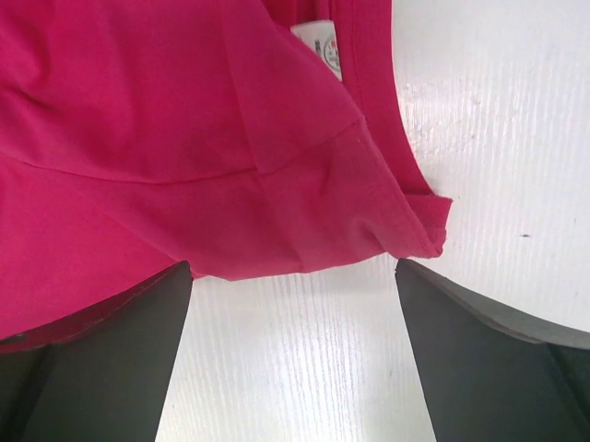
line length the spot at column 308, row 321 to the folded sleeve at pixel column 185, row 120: 139 millimetres
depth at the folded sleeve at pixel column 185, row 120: 183 millimetres
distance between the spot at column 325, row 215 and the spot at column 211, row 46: 101 millimetres
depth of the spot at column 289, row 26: 167 millimetres
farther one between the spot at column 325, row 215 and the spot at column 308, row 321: The spot at column 308, row 321
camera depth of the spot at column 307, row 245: 197 millimetres
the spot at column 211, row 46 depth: 174 millimetres
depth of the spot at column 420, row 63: 178 millimetres
